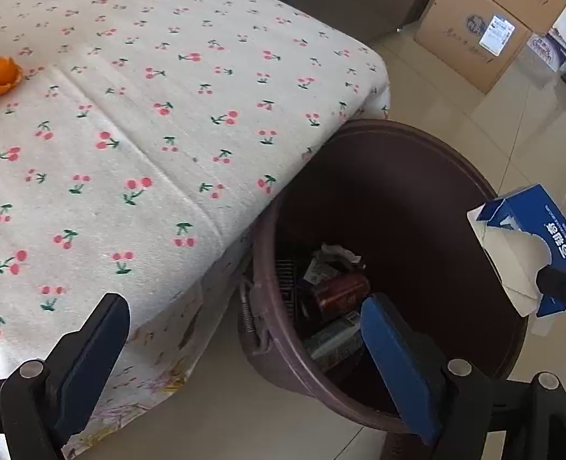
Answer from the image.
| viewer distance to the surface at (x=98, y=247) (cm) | 15 |
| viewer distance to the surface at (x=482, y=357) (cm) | 27 |
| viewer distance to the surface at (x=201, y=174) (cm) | 18 |
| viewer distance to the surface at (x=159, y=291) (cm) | 15 |
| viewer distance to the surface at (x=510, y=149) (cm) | 88 |
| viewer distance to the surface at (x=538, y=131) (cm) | 103 |
